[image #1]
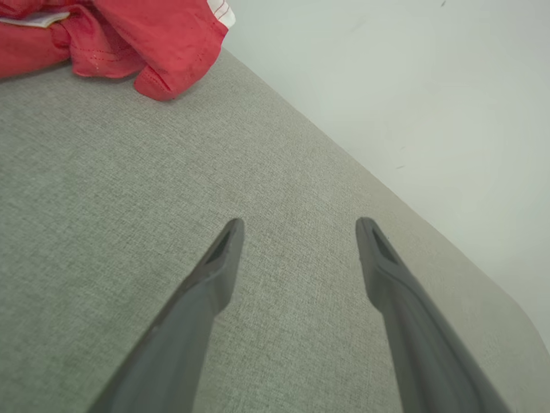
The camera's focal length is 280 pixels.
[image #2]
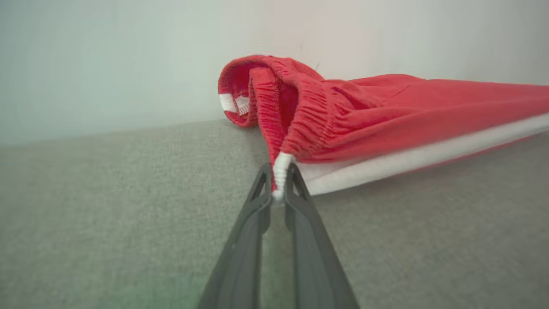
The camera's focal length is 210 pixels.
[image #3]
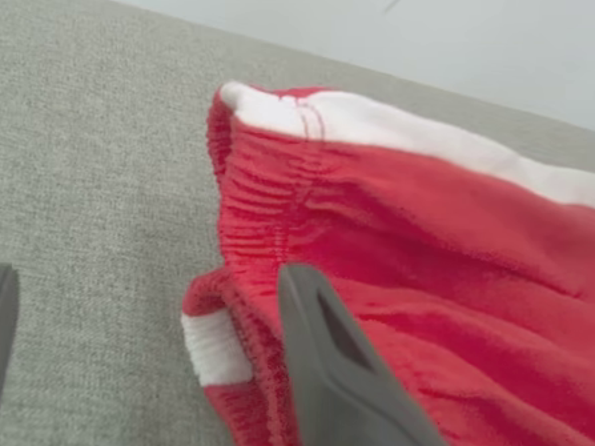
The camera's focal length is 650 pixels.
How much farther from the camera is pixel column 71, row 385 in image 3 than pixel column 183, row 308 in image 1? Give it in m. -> 0.074
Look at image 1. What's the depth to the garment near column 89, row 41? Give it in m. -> 0.192
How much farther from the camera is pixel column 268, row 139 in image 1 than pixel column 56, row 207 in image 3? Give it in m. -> 0.112
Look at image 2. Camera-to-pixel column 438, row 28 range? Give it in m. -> 0.402
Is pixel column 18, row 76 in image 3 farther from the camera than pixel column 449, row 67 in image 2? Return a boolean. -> false
